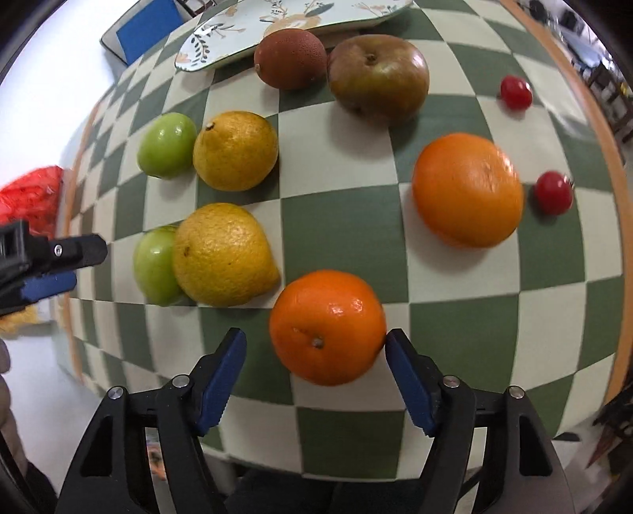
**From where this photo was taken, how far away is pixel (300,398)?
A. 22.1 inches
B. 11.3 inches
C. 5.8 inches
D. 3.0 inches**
C

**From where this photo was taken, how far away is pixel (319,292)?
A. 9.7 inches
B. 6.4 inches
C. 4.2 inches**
C

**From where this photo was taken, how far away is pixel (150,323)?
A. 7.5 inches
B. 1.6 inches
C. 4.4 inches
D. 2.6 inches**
A

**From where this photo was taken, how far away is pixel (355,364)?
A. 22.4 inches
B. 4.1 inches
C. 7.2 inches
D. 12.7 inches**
B

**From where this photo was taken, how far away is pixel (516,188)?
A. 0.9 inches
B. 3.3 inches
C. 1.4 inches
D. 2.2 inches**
B

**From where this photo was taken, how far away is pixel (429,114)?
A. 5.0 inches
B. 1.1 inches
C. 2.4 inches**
A

